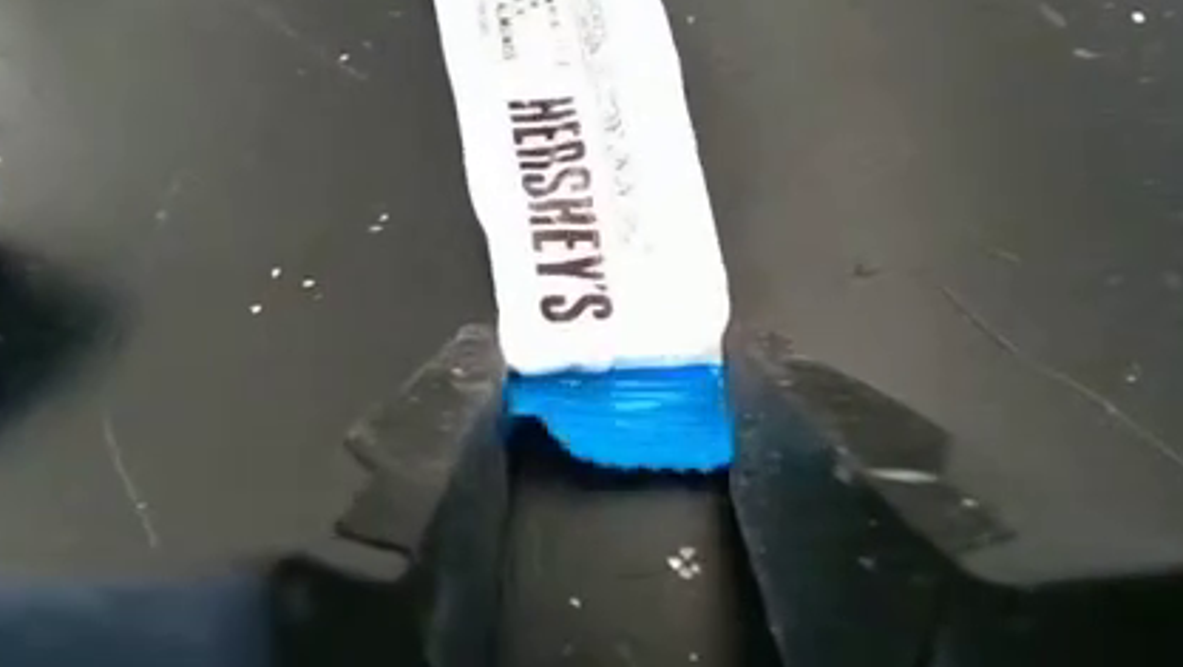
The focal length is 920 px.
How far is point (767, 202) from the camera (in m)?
0.12
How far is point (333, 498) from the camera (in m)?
0.07
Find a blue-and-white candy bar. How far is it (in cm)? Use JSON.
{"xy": [577, 185], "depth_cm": 12.0}
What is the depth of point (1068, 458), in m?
0.10
